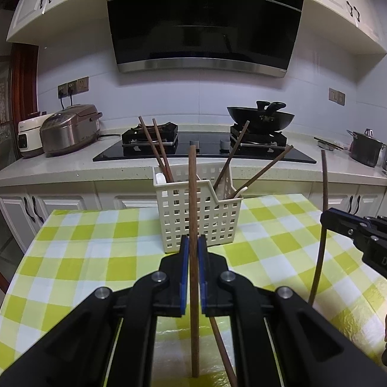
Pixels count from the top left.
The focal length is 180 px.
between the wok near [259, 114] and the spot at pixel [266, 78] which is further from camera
the spot at pixel [266, 78]
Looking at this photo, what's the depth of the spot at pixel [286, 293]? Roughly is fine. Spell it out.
six centimetres
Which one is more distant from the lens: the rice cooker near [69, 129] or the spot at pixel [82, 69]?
the spot at pixel [82, 69]
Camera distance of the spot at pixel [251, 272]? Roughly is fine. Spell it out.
twenty-nine centimetres
